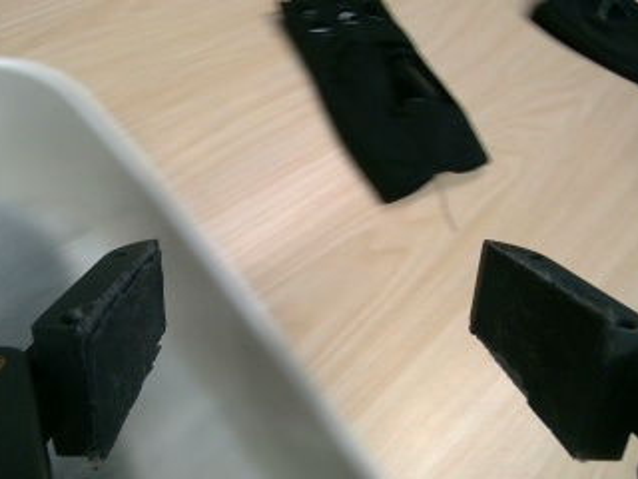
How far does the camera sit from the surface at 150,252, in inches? Around 3.4 inches.
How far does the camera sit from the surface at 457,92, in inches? Around 13.7 inches.
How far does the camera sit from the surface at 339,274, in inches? Around 9.8 inches.
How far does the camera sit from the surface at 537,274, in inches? Around 3.3 inches.
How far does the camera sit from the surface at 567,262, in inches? Around 11.8 inches.
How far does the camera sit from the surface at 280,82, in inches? Around 11.9 inches.
